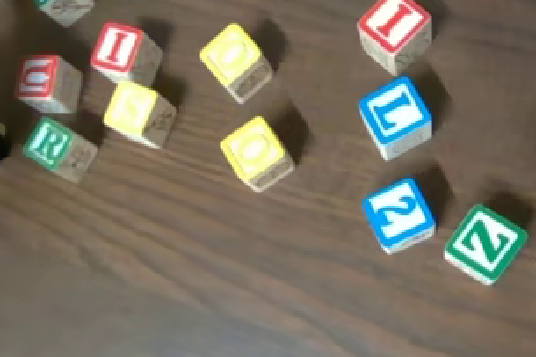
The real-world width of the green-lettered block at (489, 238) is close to 1.2 in.
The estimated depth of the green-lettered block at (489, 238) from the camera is 11.2 in.
